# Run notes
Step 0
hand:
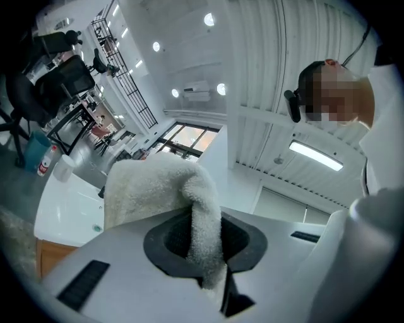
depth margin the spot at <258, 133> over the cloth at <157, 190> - 1.53 meters
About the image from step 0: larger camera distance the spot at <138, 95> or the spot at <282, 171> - the spot at <138, 95>
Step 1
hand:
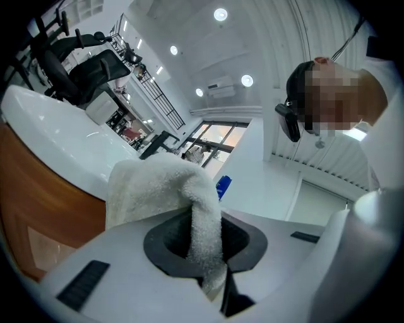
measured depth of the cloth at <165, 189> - 0.09 meters
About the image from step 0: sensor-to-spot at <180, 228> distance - 0.07 meters
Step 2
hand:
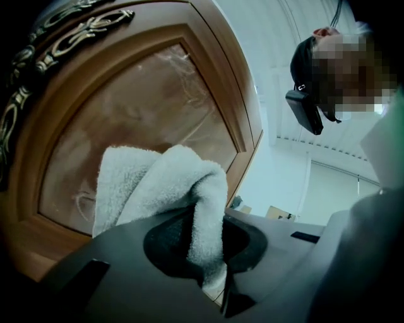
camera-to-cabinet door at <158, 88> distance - 0.05 meters
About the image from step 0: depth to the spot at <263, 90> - 0.99 meters
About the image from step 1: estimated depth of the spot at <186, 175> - 0.09 meters
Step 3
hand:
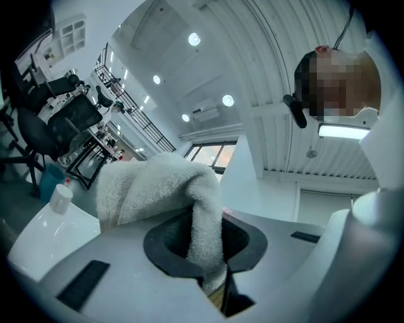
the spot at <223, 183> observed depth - 2.81 meters
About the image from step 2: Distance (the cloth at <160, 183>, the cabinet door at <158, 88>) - 0.07 meters
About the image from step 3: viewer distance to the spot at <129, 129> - 3.62 meters
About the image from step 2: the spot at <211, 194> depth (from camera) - 0.08 meters
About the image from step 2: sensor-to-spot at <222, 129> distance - 0.11 meters
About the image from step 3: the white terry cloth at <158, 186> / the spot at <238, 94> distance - 1.40 meters
